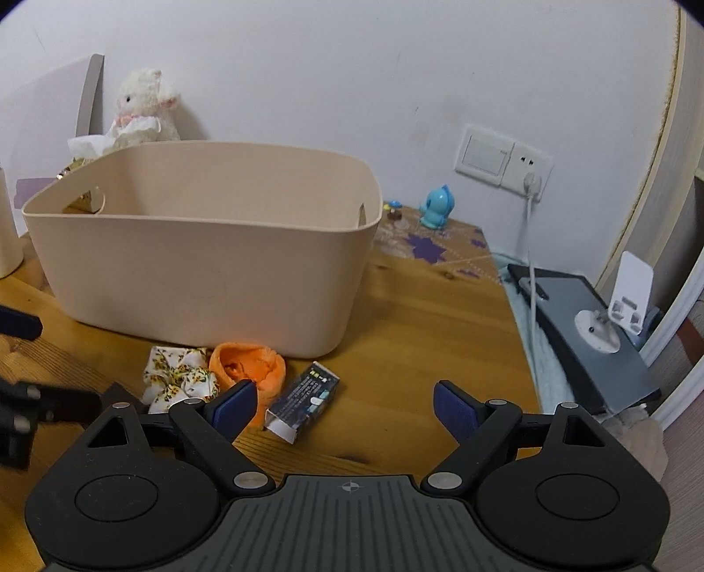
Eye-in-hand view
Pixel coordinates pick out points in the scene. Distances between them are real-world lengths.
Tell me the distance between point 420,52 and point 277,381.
52.3 centimetres
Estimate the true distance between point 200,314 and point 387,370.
15.1 centimetres
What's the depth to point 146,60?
43.3 centimetres
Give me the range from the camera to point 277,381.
21.0 centimetres
